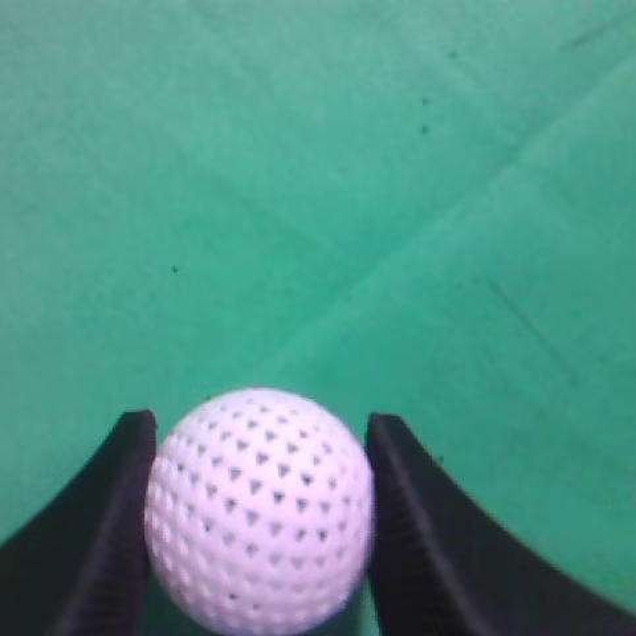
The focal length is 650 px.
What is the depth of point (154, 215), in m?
0.140
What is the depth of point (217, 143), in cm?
14.2
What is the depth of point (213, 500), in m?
0.098
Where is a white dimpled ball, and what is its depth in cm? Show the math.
Position in the image: (260, 509)
Opposite edges: (146, 512), (372, 512)
Apparent span = 372 - 146 = 226 px
Physical span ≈ 3.5 cm
Depth = focal length · physical span / apparent span = 650 · 3.5 / 226 = 10.1 cm
